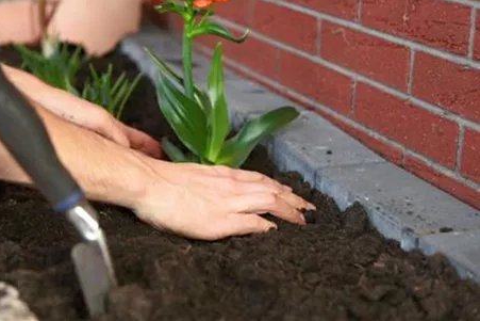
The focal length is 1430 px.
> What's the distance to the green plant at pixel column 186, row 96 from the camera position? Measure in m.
2.16 m
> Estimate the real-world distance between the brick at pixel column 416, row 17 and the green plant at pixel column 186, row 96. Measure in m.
0.36 m
